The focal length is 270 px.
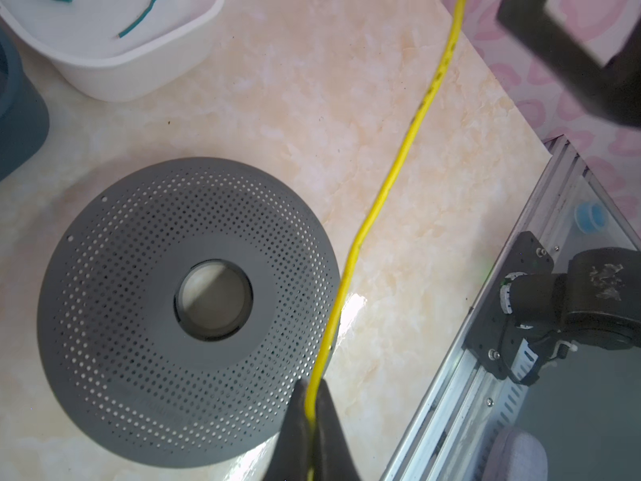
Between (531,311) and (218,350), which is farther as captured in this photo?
(531,311)

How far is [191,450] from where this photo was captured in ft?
0.559

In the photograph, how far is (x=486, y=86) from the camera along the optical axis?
0.443 m

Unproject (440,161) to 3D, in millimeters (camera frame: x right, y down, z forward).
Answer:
(167, -103, 383)

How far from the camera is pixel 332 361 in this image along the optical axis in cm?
28.5

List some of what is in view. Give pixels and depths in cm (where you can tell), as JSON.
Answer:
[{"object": "grey spool", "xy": [121, 291], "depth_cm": 16.9}, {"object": "yellow wire", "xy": [392, 175]}]

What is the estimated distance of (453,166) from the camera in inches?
15.37

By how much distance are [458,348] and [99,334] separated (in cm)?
36.8

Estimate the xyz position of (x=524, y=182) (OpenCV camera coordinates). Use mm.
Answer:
(323, -86, 443)

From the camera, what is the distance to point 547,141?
52.6 centimetres

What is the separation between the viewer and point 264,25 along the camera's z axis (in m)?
0.311

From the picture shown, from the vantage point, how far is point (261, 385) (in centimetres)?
19.2

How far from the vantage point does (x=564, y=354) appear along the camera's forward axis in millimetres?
397

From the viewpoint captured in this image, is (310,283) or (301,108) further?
(301,108)

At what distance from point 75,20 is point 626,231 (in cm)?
85.7

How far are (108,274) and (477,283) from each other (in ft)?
1.335

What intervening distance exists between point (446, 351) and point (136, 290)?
0.337m

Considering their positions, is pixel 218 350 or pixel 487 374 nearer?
pixel 218 350
